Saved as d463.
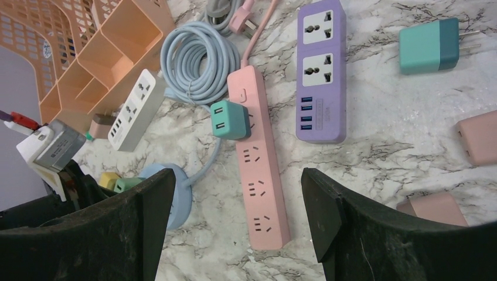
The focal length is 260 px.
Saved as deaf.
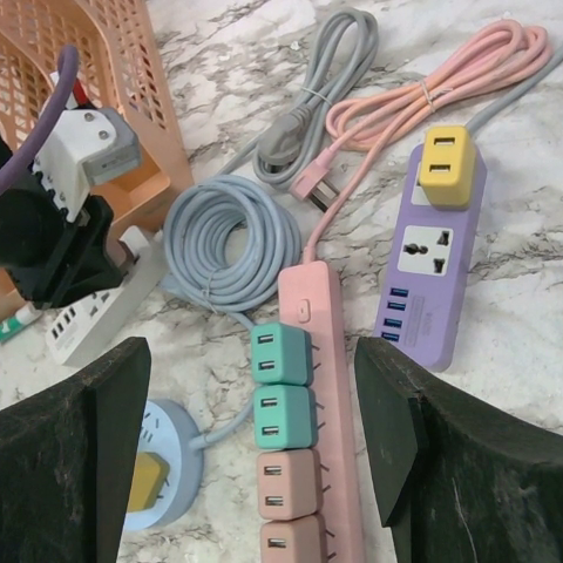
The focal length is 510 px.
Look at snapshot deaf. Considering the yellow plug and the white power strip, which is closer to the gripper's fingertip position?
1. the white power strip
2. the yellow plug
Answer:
2
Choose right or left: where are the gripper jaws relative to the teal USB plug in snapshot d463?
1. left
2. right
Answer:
1
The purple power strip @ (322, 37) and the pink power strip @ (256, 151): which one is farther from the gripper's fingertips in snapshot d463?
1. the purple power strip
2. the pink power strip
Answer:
1
